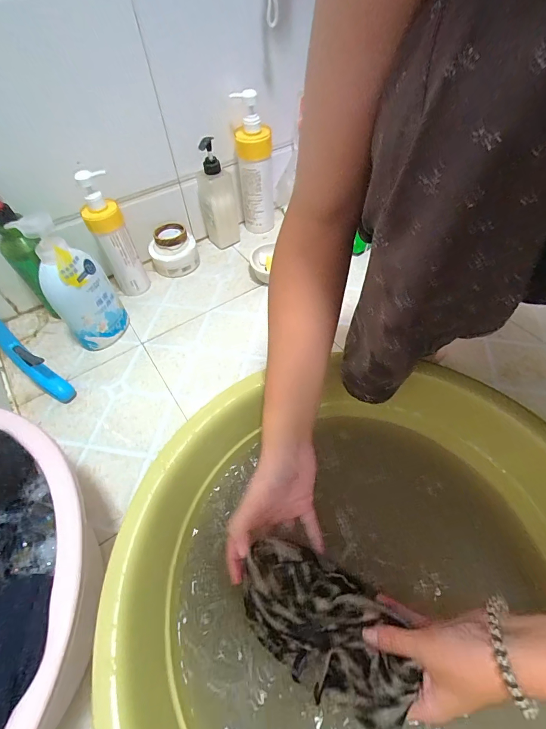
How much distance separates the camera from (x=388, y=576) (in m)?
0.349

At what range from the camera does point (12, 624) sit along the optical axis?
0.286 meters

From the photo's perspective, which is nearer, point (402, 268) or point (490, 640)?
point (402, 268)

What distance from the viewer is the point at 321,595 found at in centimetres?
31.4

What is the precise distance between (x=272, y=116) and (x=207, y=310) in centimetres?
48.1

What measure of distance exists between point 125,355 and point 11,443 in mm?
313

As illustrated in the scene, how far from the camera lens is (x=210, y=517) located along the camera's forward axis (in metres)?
0.383

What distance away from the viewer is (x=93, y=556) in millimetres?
444

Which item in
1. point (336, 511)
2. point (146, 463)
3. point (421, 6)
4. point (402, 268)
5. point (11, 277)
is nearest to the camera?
point (421, 6)

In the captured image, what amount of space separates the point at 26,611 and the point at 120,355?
431mm

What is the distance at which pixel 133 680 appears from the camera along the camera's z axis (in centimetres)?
27.2

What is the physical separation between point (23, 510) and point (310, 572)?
0.287 meters

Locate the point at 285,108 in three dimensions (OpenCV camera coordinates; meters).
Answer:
(0.029, -0.597, 0.801)

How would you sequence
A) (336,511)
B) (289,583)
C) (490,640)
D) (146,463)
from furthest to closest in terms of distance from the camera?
(146,463)
(336,511)
(289,583)
(490,640)

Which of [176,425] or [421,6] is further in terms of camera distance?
[176,425]

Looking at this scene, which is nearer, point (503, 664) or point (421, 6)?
point (421, 6)

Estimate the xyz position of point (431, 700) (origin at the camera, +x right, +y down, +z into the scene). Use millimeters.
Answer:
(121, 256, 262)

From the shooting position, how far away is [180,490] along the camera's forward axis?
358 millimetres

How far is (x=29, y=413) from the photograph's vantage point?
0.592 m

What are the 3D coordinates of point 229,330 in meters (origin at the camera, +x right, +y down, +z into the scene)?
(-0.085, -0.067, 0.679)

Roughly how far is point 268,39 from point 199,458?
78.5cm

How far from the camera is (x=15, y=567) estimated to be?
30.9cm

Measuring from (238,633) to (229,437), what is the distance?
0.185 metres
